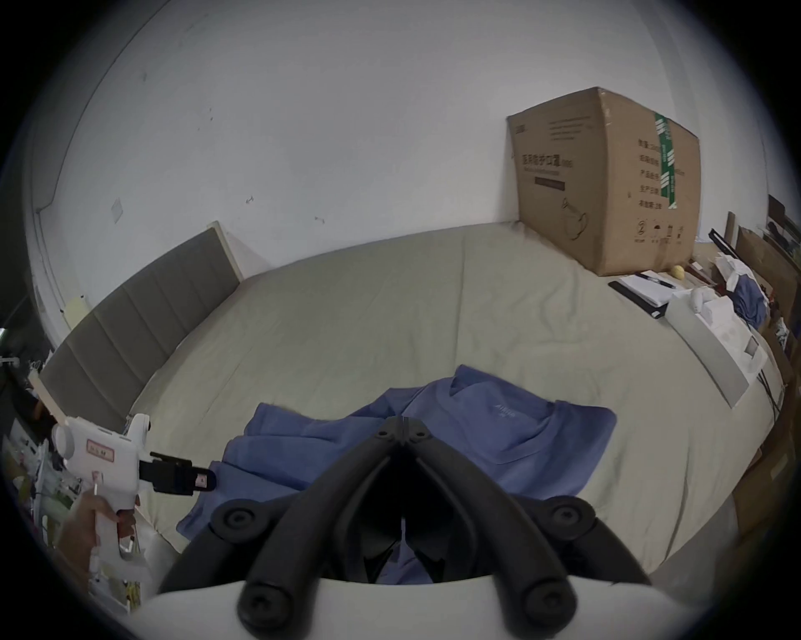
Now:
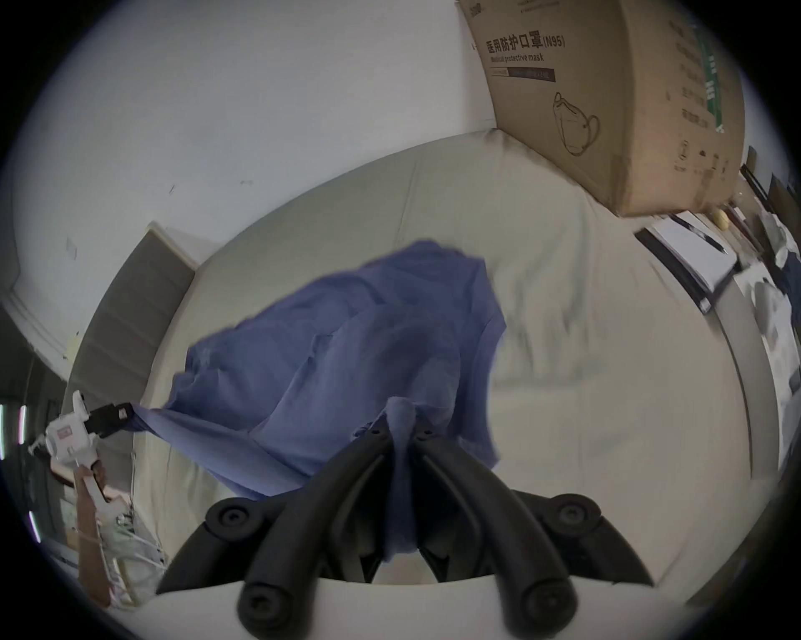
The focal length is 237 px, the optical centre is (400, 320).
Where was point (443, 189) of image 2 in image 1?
[486, 256]
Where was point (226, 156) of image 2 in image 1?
[308, 192]
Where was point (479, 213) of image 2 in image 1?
[513, 270]
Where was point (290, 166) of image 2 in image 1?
[359, 219]
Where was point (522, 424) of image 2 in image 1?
[554, 358]
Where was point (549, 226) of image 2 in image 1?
[555, 279]
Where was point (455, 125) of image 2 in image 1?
[490, 215]
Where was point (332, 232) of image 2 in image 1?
[407, 270]
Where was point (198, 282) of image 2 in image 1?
[243, 293]
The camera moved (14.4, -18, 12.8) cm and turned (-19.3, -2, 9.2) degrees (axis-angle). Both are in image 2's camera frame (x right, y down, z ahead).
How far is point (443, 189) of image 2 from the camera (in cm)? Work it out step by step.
Same point in image 1: (486, 256)
Lens distortion: too large to triangulate
Depth ≈ 41.7 cm
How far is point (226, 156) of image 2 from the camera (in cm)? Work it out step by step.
Same point in image 1: (308, 192)
Lens distortion: too large to triangulate
Depth ≈ 57.4 cm
